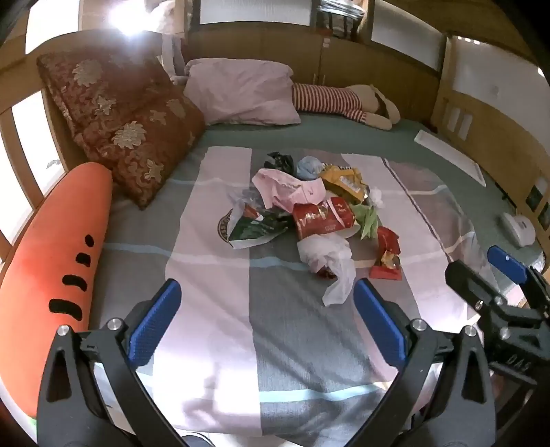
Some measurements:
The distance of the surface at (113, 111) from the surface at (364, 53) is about one hundred forty-five centimetres.
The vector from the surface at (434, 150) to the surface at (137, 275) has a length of one hundred thirty centimetres.
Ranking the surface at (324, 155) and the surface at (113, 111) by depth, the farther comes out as the surface at (324, 155).
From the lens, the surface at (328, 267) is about twenty-eight centimetres away.
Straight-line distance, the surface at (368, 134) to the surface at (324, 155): thirty-nine centimetres.
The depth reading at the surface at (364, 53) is ninety-five centimetres.
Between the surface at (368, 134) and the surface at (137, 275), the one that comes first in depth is the surface at (137, 275).
